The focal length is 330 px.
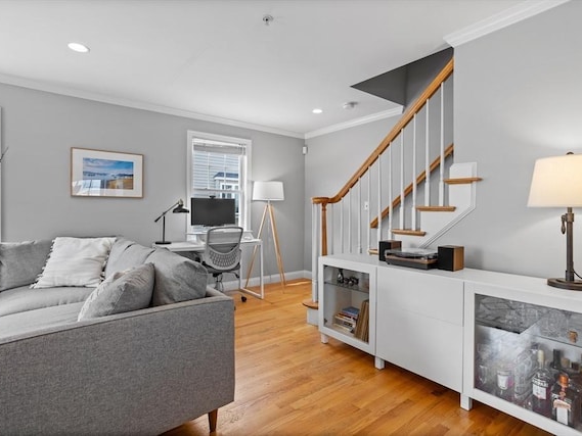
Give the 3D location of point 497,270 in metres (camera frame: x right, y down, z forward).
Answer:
(1.36, 0.34, 2.13)

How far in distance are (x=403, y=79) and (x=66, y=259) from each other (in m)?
3.95

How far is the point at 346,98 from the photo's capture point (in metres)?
3.67

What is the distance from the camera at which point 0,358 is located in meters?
1.14

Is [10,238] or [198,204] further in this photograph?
[198,204]

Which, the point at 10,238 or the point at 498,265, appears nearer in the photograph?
the point at 498,265

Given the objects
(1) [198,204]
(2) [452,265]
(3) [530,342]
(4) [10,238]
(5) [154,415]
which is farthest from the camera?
(1) [198,204]

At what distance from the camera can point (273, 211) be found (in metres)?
5.06

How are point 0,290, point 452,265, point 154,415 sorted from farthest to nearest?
point 0,290 → point 452,265 → point 154,415

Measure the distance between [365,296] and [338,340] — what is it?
0.54 meters

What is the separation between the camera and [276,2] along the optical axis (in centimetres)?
200

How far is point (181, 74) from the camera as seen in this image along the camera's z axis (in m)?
3.06

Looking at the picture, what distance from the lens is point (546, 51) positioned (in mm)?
1926

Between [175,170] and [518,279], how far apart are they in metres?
3.73

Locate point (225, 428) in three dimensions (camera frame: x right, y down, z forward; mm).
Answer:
(-339, 1093, 1697)

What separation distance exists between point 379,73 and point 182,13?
5.77ft

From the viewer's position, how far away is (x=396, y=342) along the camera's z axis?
2199 millimetres

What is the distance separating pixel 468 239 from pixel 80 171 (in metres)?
3.79

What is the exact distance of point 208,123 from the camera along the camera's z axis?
442cm

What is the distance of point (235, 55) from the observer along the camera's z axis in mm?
2679

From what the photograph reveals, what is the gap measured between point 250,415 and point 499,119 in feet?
7.81

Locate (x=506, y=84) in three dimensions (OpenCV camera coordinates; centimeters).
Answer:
(140, -87, 210)

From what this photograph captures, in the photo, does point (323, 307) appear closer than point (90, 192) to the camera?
Yes
